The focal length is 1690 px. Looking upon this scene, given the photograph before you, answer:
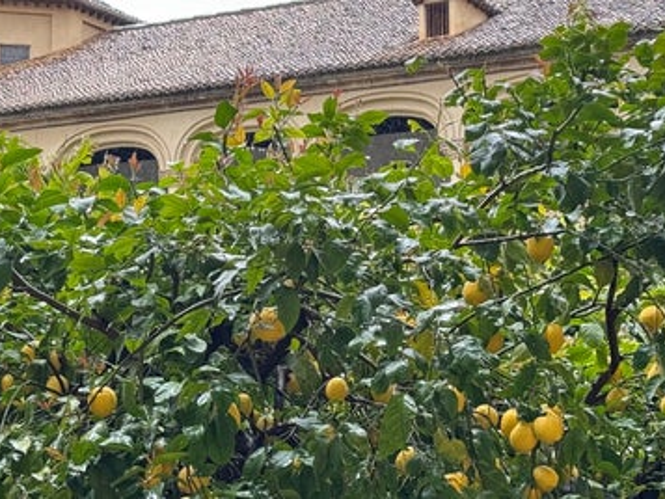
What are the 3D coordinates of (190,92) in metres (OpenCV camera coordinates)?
(-2.12, -2.36, 25.26)

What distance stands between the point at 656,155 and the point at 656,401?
110cm

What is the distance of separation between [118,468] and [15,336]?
84 cm

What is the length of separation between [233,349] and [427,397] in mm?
794

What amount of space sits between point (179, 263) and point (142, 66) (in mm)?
24013

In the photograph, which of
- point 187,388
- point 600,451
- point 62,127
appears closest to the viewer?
point 187,388

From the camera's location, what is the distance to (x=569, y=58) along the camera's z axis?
356 cm

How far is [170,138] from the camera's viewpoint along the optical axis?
25620 millimetres

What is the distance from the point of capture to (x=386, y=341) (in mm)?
3148

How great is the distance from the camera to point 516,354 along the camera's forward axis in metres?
3.59

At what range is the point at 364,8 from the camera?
89.4 feet

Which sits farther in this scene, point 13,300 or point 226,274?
point 13,300

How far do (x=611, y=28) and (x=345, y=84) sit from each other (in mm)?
20609

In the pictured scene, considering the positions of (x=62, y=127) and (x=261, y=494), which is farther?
(x=62, y=127)

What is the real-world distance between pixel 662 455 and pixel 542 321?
55cm

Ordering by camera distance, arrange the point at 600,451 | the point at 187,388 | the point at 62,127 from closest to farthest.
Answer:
1. the point at 187,388
2. the point at 600,451
3. the point at 62,127

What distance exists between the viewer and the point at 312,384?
3.39 m

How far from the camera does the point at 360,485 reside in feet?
10.4

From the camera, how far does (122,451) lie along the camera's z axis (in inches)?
128

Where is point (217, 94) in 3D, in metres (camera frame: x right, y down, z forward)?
(-1.71, -2.30, 24.94)

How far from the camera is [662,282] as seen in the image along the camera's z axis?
3.46 metres

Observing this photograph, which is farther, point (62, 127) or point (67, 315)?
point (62, 127)

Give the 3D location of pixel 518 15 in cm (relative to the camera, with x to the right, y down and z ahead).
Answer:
(267, -335, 2444)
